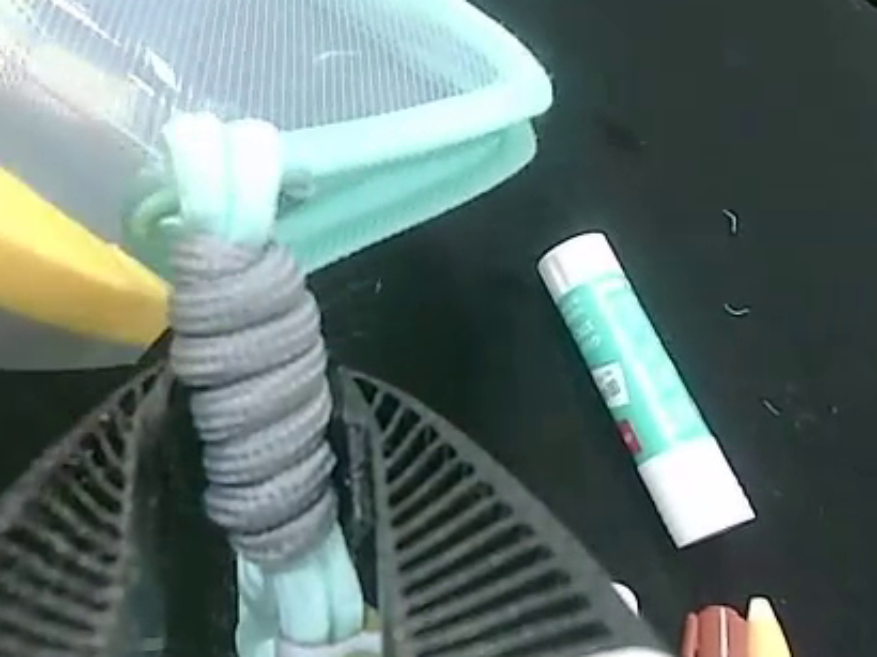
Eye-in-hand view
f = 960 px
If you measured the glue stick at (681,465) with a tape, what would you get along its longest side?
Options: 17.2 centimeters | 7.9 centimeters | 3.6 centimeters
7.9 centimeters
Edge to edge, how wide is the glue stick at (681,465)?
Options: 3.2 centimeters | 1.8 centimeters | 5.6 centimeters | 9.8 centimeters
1.8 centimeters
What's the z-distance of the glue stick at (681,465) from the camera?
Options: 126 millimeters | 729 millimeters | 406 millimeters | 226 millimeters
226 millimeters
